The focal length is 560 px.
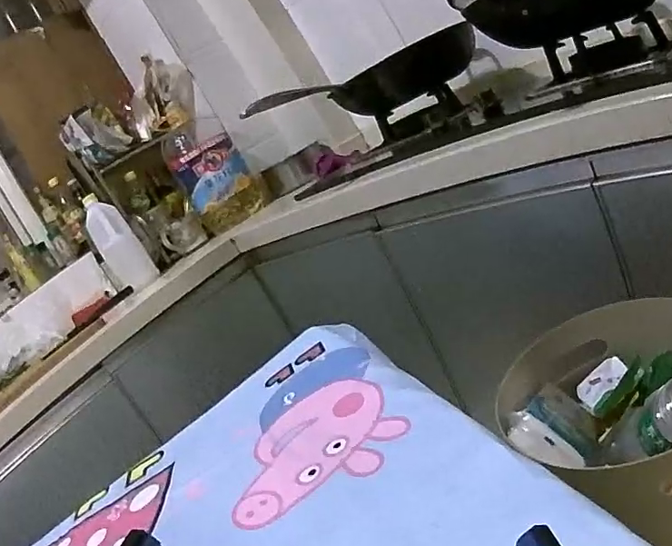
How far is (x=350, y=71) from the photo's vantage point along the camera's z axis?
4.580ft

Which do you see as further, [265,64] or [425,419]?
[265,64]

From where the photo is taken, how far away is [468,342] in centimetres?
85.0

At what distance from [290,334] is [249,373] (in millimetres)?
130

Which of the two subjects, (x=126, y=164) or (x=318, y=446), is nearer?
(x=318, y=446)

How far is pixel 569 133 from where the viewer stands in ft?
1.84

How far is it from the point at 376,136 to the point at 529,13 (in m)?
0.83

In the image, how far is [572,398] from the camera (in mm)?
467

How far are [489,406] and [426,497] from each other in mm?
589

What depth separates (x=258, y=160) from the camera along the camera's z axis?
1488mm

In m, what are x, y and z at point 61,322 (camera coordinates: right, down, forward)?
(-0.699, 0.100, 1.308)

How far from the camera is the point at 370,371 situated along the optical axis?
52.3 cm

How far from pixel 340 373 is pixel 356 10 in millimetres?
1051

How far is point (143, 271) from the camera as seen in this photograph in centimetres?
121.6

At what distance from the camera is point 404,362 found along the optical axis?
0.99 metres

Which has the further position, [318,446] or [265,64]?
[265,64]

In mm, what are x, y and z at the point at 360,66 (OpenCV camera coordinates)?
(60, -533, 1371)

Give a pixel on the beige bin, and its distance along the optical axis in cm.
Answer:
(658,494), 30.0 cm
